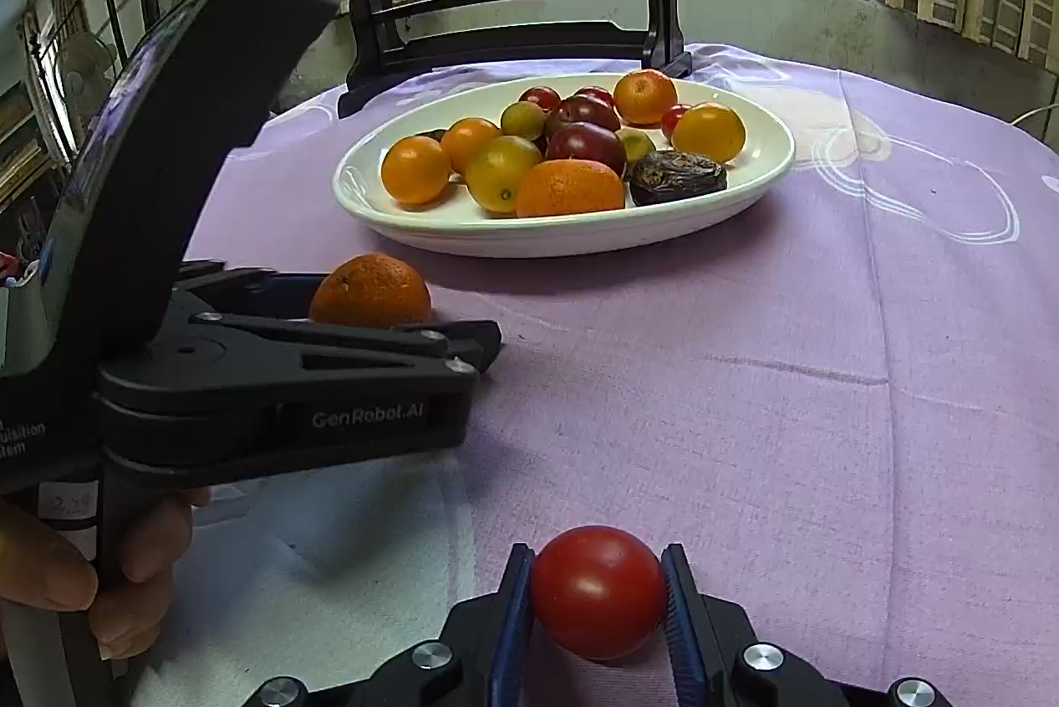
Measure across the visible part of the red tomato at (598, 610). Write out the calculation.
Real size ≈ 3.0 cm
Opposite edges: (598, 525), (598, 663)
Size in pixels = 663 - 525 = 138 px
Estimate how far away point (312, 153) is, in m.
0.356
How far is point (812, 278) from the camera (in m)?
0.202
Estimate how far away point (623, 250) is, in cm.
21.8
